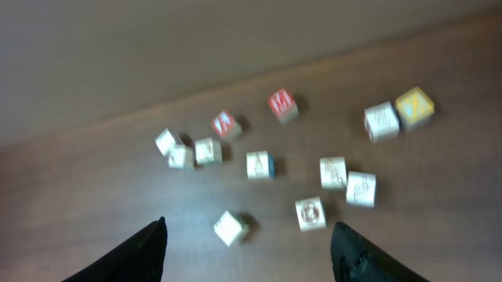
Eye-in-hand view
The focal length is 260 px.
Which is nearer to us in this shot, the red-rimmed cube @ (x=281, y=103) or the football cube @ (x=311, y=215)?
football cube

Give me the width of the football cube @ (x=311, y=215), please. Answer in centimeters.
3.1

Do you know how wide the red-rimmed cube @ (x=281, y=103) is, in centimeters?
3.4

